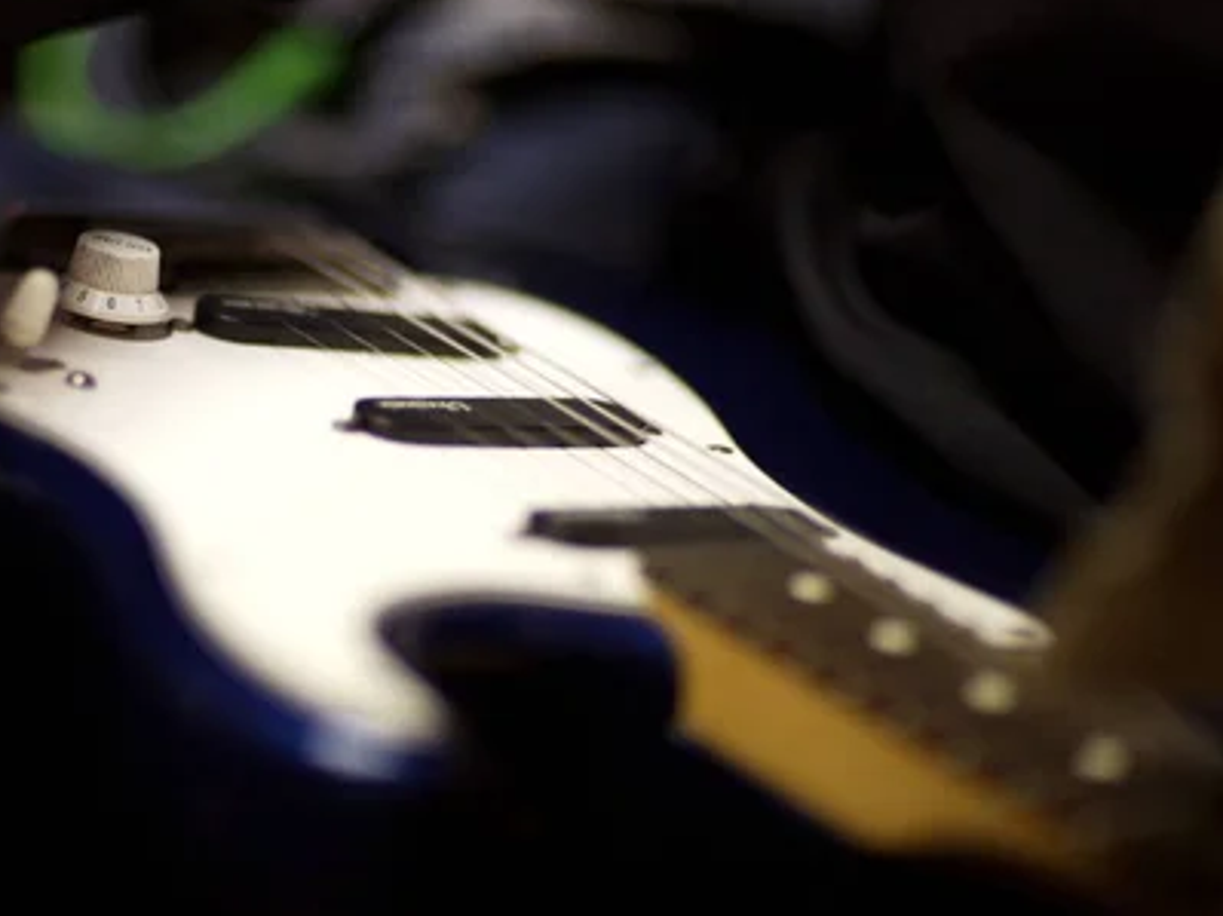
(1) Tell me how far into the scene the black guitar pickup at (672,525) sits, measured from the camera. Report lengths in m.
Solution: Along the camera's viewing axis, the black guitar pickup at (672,525) is 0.504 m out.
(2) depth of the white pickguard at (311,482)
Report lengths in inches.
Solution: From the viewpoint of this photo, the white pickguard at (311,482) is 19.8 in away.
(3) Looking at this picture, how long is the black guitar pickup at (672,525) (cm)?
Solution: At its longest, the black guitar pickup at (672,525) measures roughly 6.3 cm.
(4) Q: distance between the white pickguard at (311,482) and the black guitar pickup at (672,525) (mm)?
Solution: The black guitar pickup at (672,525) lies at a distance from the white pickguard at (311,482) of about 75 mm.
